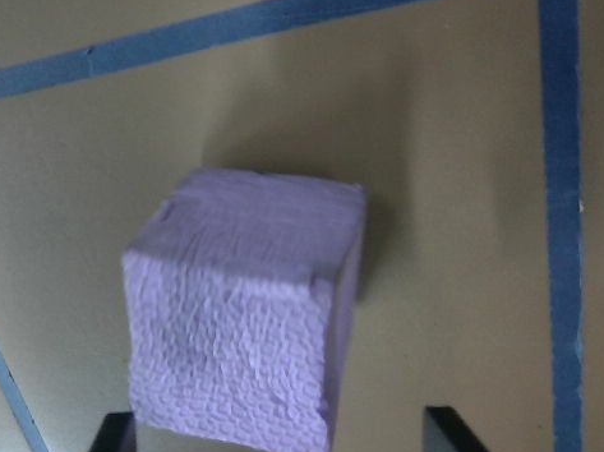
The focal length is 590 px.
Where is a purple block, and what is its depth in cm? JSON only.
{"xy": [243, 267], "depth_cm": 14.6}
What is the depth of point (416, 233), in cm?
19.8
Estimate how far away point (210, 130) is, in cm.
19.9
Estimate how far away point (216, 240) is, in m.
0.157
